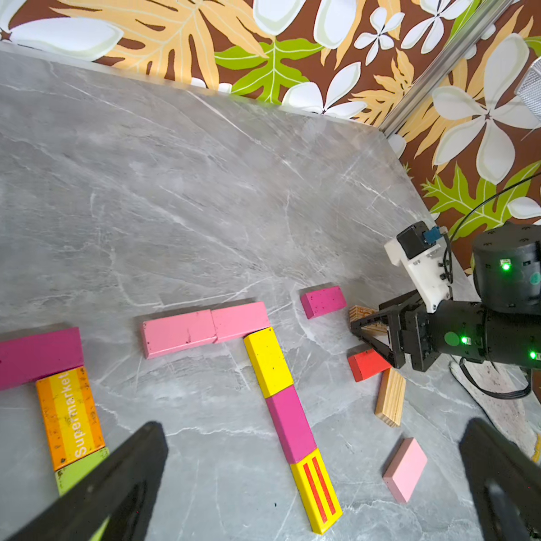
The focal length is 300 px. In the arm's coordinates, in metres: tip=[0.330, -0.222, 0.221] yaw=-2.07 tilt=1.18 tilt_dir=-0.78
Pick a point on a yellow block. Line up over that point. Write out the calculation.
Yellow block: pixel (261, 342)
Spot straight below the gripper: (167, 477)
Gap right in the image ≈ 0.061 m
Gap up in the image ≈ 0.110 m
Image right, in the arm's axes = (cos(yaw), sin(yaw)) = (cos(-2.07), sin(-2.07)) = (-0.479, -0.878)
Image up, in the arm's axes = (-sin(yaw), cos(yaw)) = (0.878, -0.479)
Move = gap right · image right + gap up · image up = 0.061 · (-0.479, -0.878) + 0.110 · (0.878, -0.479) = (0.067, -0.106) m
New position = tip + move = (0.330, -0.222) + (0.067, -0.106) = (0.397, -0.328) m
Length of the move = √(0.067² + (-0.106)²) = 0.125 m
Lined up before the move (within 0.02 m)? 0.125 ≥ 0.02, so no
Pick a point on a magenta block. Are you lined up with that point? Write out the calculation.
Magenta block: pixel (324, 301)
Spot straight below the gripper: (167, 477)
Gap right in the image ≈ 0.140 m
Gap up in the image ≈ 0.179 m
Image right, in the arm's axes = (cos(yaw), sin(yaw)) = (cos(-2.07), sin(-2.07)) = (-0.479, -0.878)
Image up, in the arm's axes = (-sin(yaw), cos(yaw)) = (0.878, -0.479)
Move = gap right · image right + gap up · image up = 0.140 · (-0.479, -0.878) + 0.179 · (0.878, -0.479) = (0.090, -0.209) m
New position = tip + move = (0.330, -0.222) + (0.090, -0.209) = (0.420, -0.431) m
Length of the move = √(0.090² + (-0.209)²) = 0.228 m
Lined up (within 0.02 m)? 0.228 ≥ 0.02, so no
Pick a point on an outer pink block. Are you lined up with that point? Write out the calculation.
Outer pink block: pixel (402, 474)
Spot straight below the gripper: (167, 477)
Gap right in the image ≈ 0.246 m
Gap up in the image ≈ 0.007 m
Image right, in the arm's axes = (cos(yaw), sin(yaw)) = (cos(-2.07), sin(-2.07)) = (-0.479, -0.878)
Image up, in the arm's axes = (-sin(yaw), cos(yaw)) = (0.878, -0.479)
Move = gap right · image right + gap up · image up = 0.246 · (-0.479, -0.878) + 0.007 · (0.878, -0.479) = (-0.112, -0.219) m
New position = tip + move = (0.330, -0.222) + (-0.112, -0.219) = (0.218, -0.441) m
Length of the move = √((-0.112)² + (-0.219)²) = 0.246 m
Lined up (within 0.02 m)? 0.246 ≥ 0.02, so no
